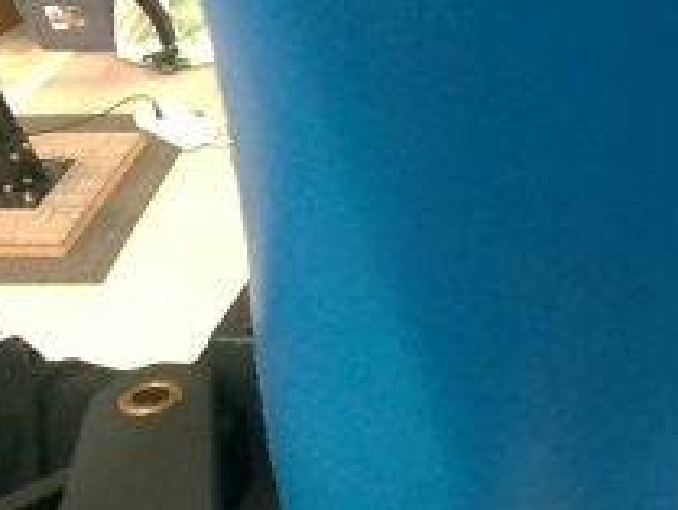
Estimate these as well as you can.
Q1. Measured from the camera, is point (30, 433) farther than point (199, 69)?
[a] Yes [b] No
A1. [b] No

Q2. Distance of point (160, 105) from the lens?
[a] 79.0 inches [b] 170.8 inches [c] 369.0 inches [d] 36.6 inches
A2. [a] 79.0 inches

Q3. between point (21, 167) and point (611, 248) which is further from camera
[a] point (21, 167) [b] point (611, 248)
A3. [a] point (21, 167)

Q4. Range to point (40, 505)?
[a] 1.7 inches [b] 0.9 inches [c] 6.9 inches [d] 3.4 inches
A4. [d] 3.4 inches

Q5. Calculate the distance from point (40, 505) to point (160, 105).
[a] 151.3 inches [b] 79.5 inches [c] 41.7 inches
A5. [b] 79.5 inches

Q6. Tell me the distance from the camera to point (364, 459).
[a] 5.2 inches [b] 1.8 inches [c] 2.5 inches [d] 3.6 inches
A6. [c] 2.5 inches

